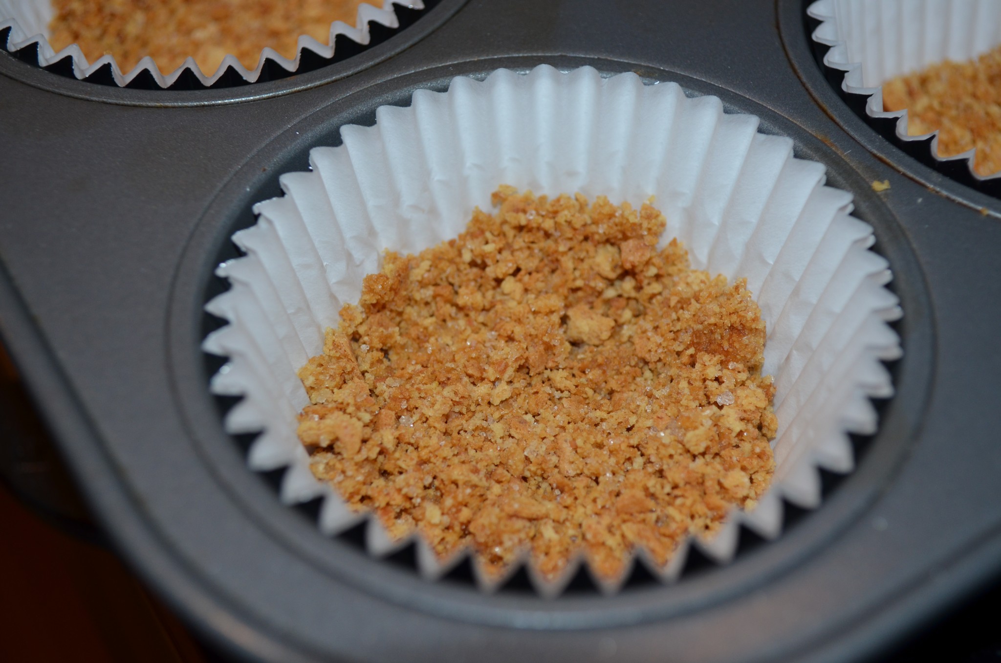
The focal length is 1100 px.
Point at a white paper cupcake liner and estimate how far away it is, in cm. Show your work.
Location: (594, 160)
Edges: (233, 240), (889, 271)
Size in the image = sqrt((889 - 233)**2 + (271 - 240)**2) = 657 px
Actual size ~ 6.4 cm
Depth = focal length * actual size / size in the image = 1100 * 6.4 / 657 = 10.7 cm
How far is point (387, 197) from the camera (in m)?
0.111
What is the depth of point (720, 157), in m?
0.108
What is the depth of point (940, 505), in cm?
8.6
